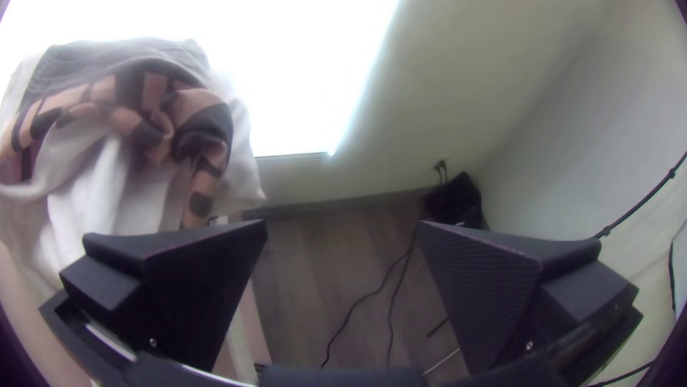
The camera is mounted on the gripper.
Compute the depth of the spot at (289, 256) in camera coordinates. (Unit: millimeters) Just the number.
1078
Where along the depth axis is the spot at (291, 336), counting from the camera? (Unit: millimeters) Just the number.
864
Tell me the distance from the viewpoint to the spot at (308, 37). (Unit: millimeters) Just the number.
453
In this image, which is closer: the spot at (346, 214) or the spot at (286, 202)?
spot at (286, 202)
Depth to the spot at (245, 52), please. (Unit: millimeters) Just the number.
436
